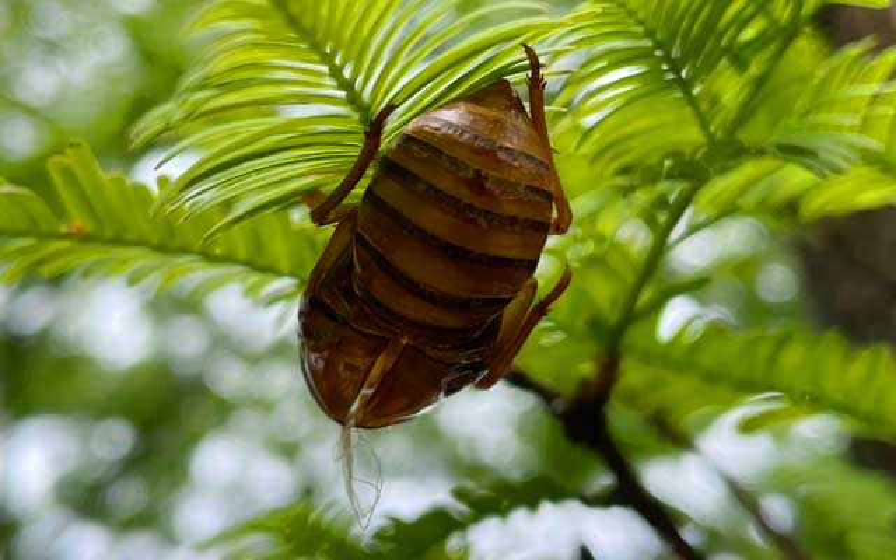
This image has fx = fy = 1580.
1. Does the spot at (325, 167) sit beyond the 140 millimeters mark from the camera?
Nope
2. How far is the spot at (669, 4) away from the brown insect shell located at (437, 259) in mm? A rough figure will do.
24
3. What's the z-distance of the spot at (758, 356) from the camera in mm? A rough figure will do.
128
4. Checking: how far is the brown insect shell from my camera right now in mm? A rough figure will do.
94
